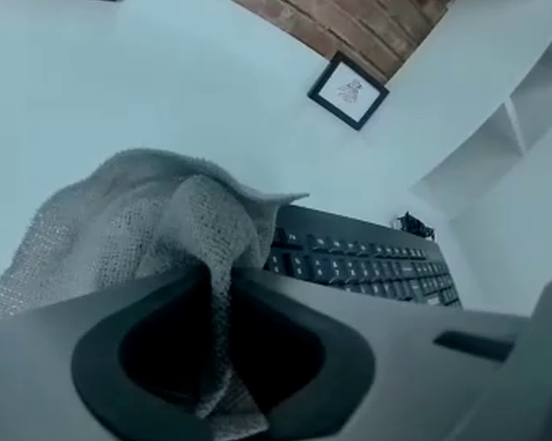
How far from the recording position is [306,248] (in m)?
0.180

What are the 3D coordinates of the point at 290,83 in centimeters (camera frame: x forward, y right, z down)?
(45.7, 4.1, -27.2)

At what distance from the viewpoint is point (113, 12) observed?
0.696 ft

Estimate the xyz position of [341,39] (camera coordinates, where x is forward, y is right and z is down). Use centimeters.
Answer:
(47.2, 17.2, -39.2)

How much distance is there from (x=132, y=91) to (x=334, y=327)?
22.6 cm

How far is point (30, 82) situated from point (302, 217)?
0.781 feet

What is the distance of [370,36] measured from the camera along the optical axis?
0.475 metres

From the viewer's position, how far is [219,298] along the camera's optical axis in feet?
0.335

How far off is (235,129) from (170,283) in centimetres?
19.7

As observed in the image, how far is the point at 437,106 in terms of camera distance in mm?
414

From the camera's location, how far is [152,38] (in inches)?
9.48

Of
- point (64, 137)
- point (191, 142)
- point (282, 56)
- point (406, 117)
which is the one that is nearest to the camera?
point (64, 137)

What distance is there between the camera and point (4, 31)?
0.091m

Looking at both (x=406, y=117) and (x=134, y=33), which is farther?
(x=406, y=117)

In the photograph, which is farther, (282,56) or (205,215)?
(282,56)

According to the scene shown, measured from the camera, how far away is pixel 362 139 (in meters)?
0.538

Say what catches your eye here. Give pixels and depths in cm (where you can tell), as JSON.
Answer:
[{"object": "cloth", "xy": [148, 223]}, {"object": "keyboard", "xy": [360, 262], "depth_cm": 21.6}]

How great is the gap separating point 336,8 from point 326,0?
3.0cm
